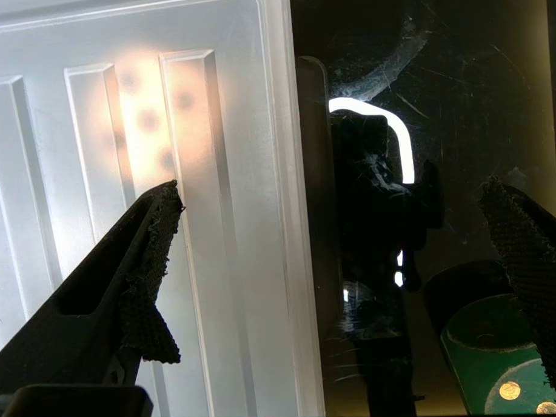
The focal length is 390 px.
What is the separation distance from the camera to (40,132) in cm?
14.4

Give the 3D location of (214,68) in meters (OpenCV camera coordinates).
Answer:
(-0.021, -0.047, 0.131)

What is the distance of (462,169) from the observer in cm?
16.6

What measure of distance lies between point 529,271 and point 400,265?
0.085 meters

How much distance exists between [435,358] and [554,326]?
111 mm

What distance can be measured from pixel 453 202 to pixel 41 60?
0.559ft

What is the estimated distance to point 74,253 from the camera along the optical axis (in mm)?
152

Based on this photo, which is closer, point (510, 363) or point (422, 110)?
point (510, 363)

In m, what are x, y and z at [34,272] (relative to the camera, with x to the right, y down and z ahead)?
(-0.094, 0.025, 0.154)

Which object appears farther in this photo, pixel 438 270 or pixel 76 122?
pixel 438 270

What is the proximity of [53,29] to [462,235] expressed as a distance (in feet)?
0.594

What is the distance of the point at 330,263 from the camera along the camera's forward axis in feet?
0.591

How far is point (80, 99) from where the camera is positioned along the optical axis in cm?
14.0

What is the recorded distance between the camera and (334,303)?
0.605 ft

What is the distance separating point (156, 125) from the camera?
0.138 meters

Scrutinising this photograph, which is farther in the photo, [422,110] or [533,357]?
[422,110]

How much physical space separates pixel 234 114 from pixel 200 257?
0.172 feet

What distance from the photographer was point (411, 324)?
7.17 inches

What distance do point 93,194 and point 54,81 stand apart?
0.041 meters

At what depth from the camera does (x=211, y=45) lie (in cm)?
13.0

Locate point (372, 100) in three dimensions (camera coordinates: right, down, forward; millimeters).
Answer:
(40, -46, 166)
